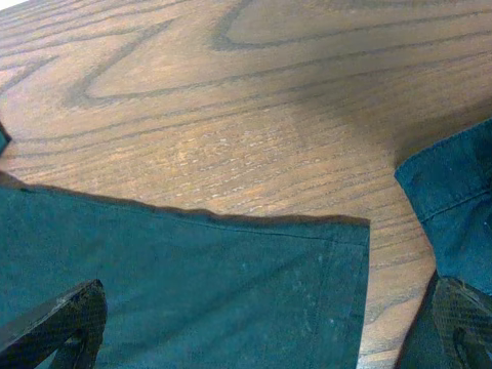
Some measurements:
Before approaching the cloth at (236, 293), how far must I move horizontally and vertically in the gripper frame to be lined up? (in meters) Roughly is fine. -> left by 0.02, down by 0.10
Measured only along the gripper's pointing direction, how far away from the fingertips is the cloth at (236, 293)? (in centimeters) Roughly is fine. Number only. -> 12
